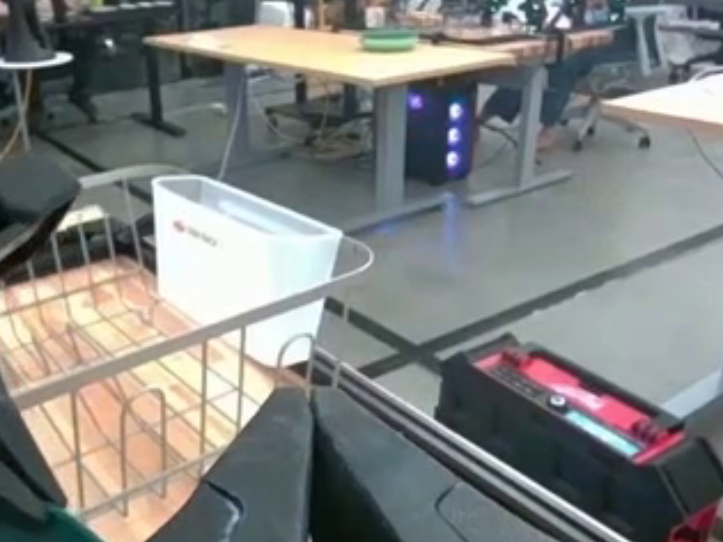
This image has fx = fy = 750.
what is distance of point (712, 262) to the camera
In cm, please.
roughly 289.3 centimeters

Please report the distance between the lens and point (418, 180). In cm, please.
roughly 367.4 centimeters

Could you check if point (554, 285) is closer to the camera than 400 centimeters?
yes

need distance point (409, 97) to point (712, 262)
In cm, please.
roughly 143.8 centimeters

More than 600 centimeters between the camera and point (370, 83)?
no

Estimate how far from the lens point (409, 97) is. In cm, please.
roughly 351.5 centimeters

